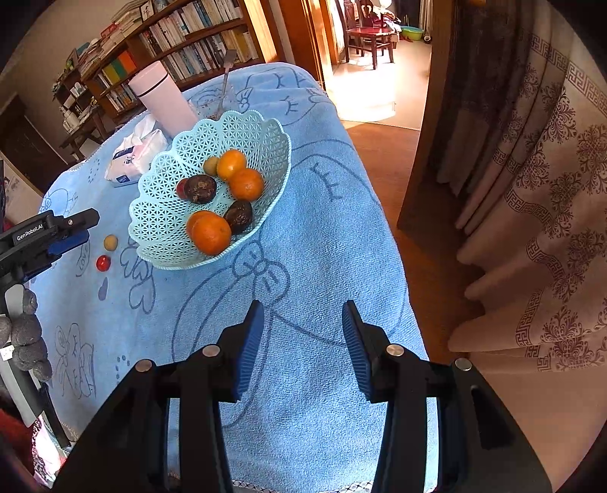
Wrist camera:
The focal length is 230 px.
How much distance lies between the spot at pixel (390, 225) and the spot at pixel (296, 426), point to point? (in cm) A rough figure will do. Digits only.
92
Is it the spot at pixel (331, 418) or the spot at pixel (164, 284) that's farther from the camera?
spot at pixel (164, 284)
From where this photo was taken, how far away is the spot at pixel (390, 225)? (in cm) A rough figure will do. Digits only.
95
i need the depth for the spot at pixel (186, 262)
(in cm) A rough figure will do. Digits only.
21
